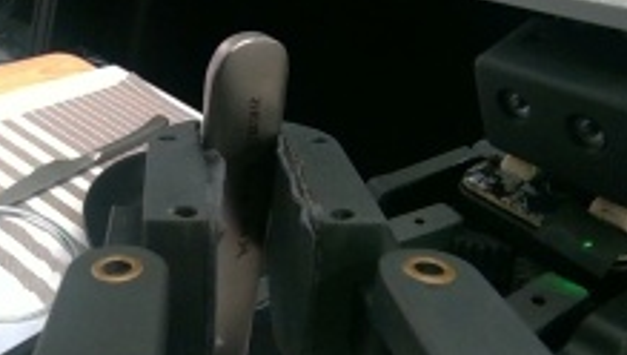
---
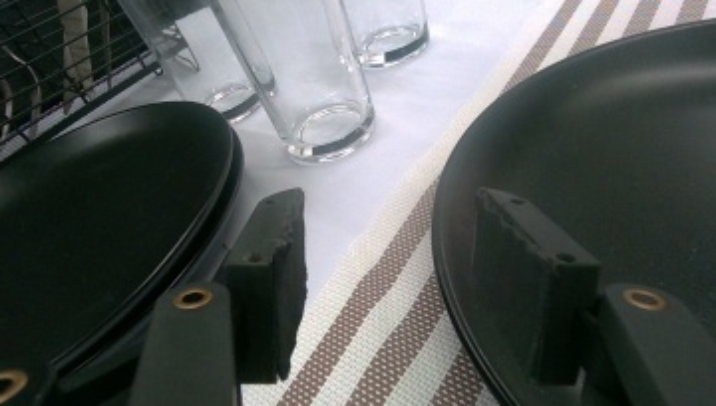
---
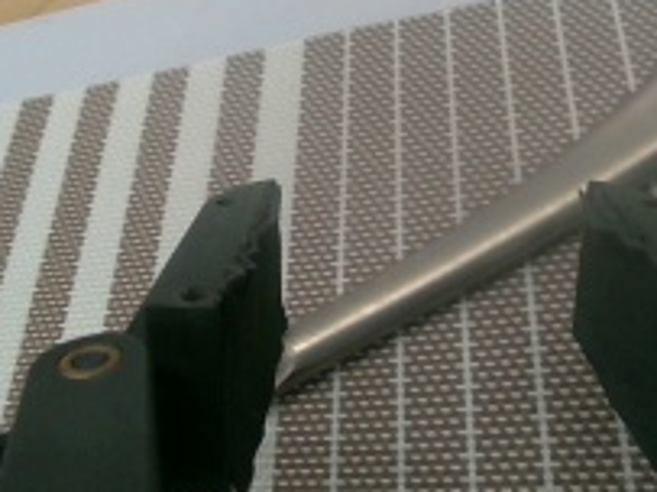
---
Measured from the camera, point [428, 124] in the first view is 1300 millimetres away.
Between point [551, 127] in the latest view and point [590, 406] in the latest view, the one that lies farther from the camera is point [551, 127] in the latest view.
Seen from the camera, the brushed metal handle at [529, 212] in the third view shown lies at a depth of 133 millimetres.
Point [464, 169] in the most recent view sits 147 millimetres from the camera.
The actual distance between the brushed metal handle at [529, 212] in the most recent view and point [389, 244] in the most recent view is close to 30 millimetres.
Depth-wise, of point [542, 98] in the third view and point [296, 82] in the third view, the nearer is point [542, 98] in the third view.
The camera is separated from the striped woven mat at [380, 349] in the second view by 148 millimetres.
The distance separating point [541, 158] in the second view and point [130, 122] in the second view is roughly 253 millimetres.
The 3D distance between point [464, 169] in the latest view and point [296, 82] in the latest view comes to 53 millimetres.
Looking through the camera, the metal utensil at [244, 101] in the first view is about 100 millimetres away.
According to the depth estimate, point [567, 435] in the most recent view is 119 millimetres from the camera.
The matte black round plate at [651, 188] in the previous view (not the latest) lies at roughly 159 millimetres from the camera.
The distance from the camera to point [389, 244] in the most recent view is 147 millimetres.
